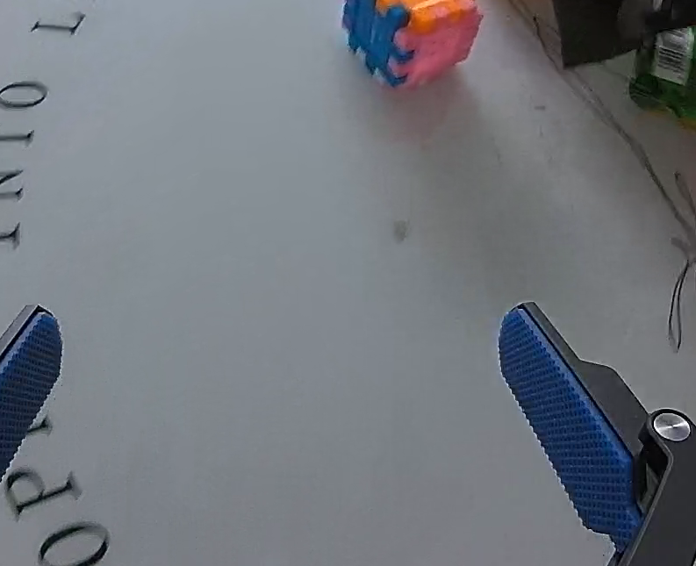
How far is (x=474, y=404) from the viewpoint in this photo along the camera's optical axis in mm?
161

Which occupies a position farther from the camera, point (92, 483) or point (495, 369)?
point (495, 369)

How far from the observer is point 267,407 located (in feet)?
0.50

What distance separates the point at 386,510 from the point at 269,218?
0.10 metres

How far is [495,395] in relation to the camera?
0.16 meters

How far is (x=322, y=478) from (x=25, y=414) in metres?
0.09

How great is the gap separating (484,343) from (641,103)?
0.14m

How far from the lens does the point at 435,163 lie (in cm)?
18.8

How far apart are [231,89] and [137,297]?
0.282ft

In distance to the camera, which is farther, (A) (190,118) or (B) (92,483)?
(A) (190,118)

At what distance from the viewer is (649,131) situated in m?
0.21

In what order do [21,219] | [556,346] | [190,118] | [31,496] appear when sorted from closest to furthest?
1. [556,346]
2. [31,496]
3. [21,219]
4. [190,118]

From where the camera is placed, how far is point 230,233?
0.17 metres

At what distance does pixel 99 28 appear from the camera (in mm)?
192

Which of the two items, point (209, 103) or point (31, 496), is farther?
point (209, 103)

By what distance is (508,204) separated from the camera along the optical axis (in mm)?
187

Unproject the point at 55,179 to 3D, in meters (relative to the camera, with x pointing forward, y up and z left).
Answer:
(0.168, 0.033, 0.102)

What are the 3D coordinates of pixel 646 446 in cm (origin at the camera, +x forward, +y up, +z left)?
(7.4, -2.8, -4.7)

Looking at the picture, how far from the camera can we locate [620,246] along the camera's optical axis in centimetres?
18.6

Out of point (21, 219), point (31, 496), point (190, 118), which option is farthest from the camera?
point (190, 118)

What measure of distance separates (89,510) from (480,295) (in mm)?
136

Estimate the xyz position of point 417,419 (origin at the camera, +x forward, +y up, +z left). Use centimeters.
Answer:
(15.7, -4.1, -2.1)

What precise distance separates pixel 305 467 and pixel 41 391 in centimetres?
7.8
